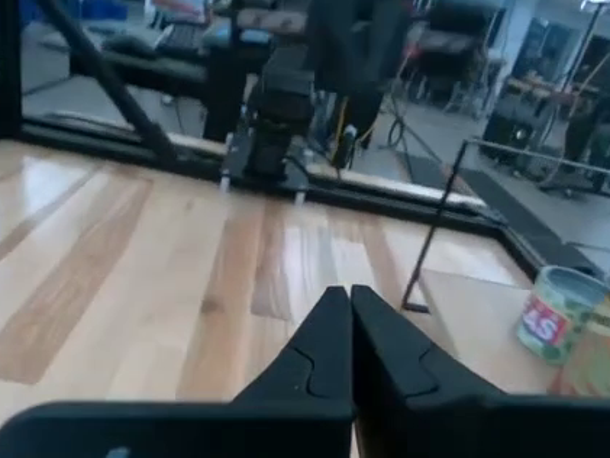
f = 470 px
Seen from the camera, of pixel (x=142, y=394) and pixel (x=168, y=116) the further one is pixel (x=168, y=116).
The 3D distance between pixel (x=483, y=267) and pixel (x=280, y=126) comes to 0.333 meters.
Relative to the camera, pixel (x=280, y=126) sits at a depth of 0.651 meters.
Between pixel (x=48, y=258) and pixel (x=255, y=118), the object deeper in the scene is pixel (x=255, y=118).
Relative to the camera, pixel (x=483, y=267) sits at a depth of 0.626 meters.
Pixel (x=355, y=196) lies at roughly 0.705 meters from the camera.
